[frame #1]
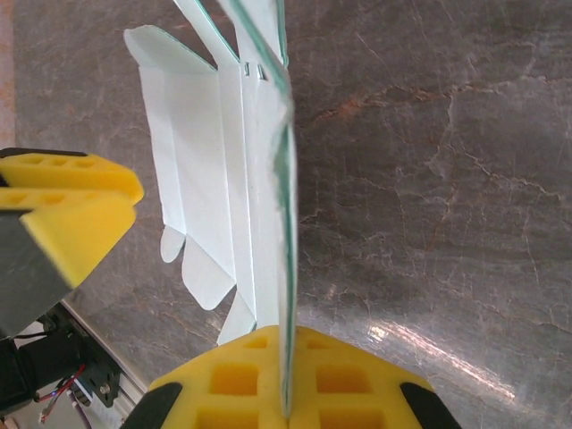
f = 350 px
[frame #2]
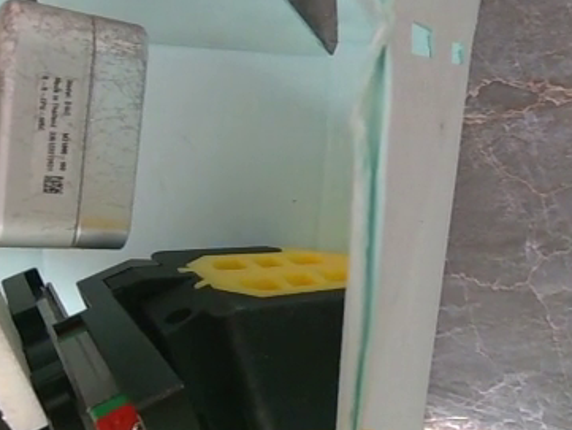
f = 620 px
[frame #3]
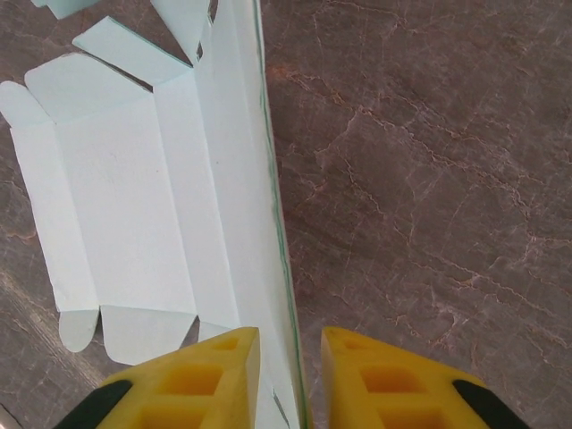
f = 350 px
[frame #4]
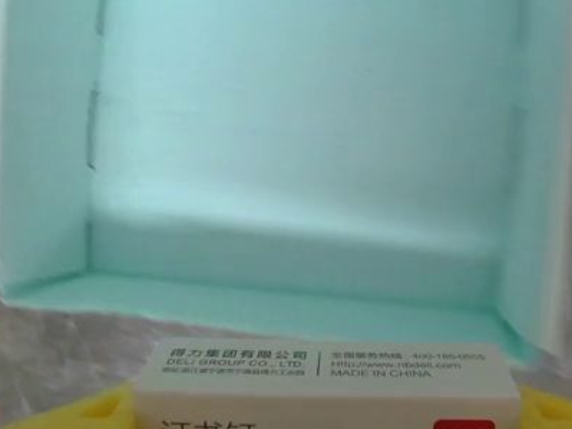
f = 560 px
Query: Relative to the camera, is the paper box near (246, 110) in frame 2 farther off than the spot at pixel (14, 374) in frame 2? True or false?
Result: true
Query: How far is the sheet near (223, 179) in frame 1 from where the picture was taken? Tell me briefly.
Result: The z-distance from the camera to the sheet near (223, 179) in frame 1 is 190 mm.
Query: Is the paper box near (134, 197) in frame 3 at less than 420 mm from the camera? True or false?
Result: true
